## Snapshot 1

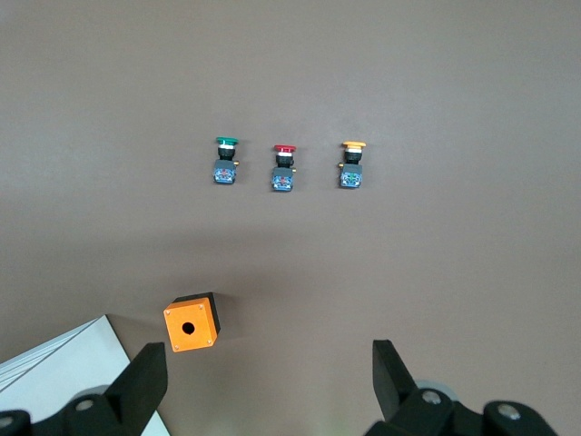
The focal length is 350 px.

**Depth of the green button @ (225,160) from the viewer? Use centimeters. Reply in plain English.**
About 60.6 centimeters from the camera.

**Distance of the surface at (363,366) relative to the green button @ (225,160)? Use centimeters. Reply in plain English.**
Estimated: 46.3 centimeters.

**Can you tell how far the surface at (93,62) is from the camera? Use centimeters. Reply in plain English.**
Estimated at 60.5 centimeters.

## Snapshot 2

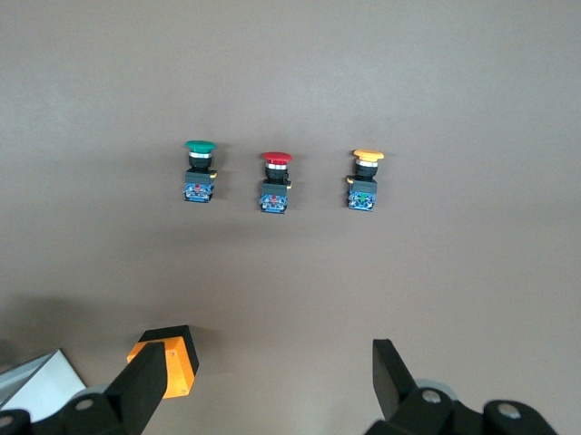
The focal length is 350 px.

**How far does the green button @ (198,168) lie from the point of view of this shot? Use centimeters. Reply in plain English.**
I'd estimate 45.8 centimeters.

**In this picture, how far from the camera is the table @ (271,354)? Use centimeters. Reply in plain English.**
The camera is 55.9 centimeters from the table @ (271,354).

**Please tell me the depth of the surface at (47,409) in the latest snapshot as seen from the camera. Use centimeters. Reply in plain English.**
About 48.7 centimeters from the camera.

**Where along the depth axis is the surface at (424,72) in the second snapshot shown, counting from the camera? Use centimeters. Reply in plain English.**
About 44.4 centimeters.

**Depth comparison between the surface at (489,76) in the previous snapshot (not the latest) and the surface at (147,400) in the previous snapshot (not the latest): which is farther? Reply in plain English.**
The surface at (489,76) in the previous snapshot (not the latest) sits farther back.

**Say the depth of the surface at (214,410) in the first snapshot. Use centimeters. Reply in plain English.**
68.7 centimeters from the camera.

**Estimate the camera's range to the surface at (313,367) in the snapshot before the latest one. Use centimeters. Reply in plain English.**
Looks like 67.2 centimeters.

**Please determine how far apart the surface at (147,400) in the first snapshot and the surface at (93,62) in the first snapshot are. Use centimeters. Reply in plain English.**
They're about 65.2 centimeters apart.

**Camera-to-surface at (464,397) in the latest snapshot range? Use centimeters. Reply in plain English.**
Close to 58.5 centimeters.

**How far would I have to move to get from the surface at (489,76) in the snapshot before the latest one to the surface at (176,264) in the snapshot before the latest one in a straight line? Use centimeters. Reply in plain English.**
That's roughly 64.5 centimeters.

